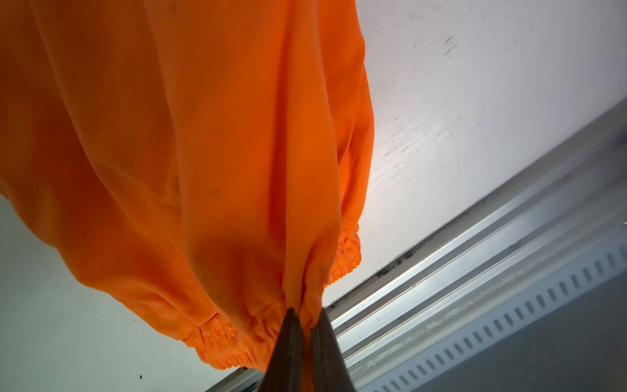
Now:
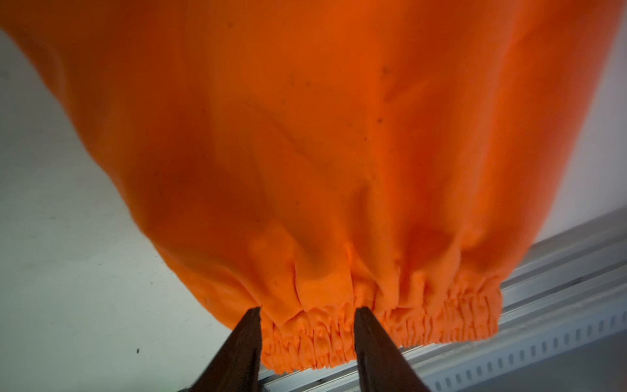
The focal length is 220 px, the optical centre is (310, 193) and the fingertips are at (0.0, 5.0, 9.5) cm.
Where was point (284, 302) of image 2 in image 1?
[202, 306]
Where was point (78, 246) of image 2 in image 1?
[78, 302]
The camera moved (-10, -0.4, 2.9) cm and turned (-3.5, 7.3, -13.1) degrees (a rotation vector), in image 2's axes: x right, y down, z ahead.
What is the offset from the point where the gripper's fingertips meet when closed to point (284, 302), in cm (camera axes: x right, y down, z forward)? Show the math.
Same point in image 1: (202, 306)
Lens distortion: small
Corrected for the turn = (202, 306) rotated by (3.5, -7.3, 13.1) degrees = (145, 266)
Shift in x = 145 - 284 = -139 px
Pixels from centre = 145 - 310 = -165 px
Depth = (focal length * move right - pixels from centre * move ahead) / shift = (220 * (-10) - (-165) * 2.9) / (-139) = (-2200 - (-478.5)) / (-139) = -1721.5 / (-139) = 12.4 cm
Right of the camera ≈ -1.5 cm
Down from the camera ≈ 5.7 cm
Offset = (right, down, depth) - fingertips = (-1.5, 5.7, 12.4) - (0.0, 5.0, 9.5) = (-1.5, 0.7, 2.9) cm
Between the fingers? no
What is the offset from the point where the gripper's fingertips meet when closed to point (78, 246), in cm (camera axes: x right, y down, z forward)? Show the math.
Same point in image 1: (78, 302)
Lens distortion: small
Corrected for the turn = (78, 302) rotated by (3.5, -7.3, 13.1) degrees = (-5, 237)
Shift in x = -5 - 78 = -83 px
Pixels from centre = -5 - 310 = -315 px
Depth = (focal length * move right - pixels from centre * move ahead) / shift = (220 * (-10) - (-315) * 2.9) / (-83) = (-2200 - (-913.5)) / (-83) = -1286.5 / (-83) = 15.5 cm
Right of the camera ≈ -16.5 cm
Down from the camera ≈ 3.5 cm
Offset = (right, down, depth) - fingertips = (-16.5, 3.5, 15.5) - (0.0, 5.0, 9.5) = (-16.5, -1.5, 6.0) cm
Between the fingers? no
